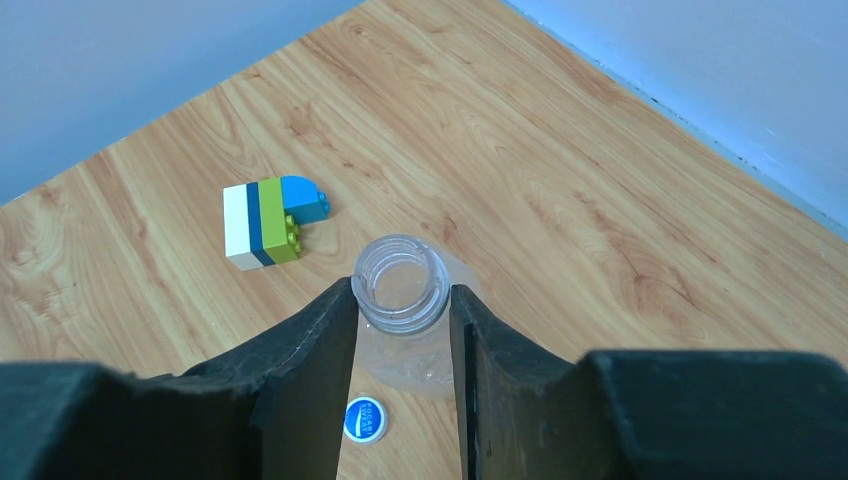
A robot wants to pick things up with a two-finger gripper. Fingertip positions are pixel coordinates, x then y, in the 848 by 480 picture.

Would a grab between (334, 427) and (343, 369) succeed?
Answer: No

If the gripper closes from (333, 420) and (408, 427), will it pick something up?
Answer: Yes

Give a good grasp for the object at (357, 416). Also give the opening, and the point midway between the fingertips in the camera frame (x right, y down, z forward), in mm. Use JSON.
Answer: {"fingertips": [[356, 460], [383, 386]], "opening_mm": 50, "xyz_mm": [-35, 129, 299]}

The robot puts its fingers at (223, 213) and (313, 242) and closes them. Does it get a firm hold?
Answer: Yes

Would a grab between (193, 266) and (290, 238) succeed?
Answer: No

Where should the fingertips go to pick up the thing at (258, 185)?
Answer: [[221, 255], [317, 234]]

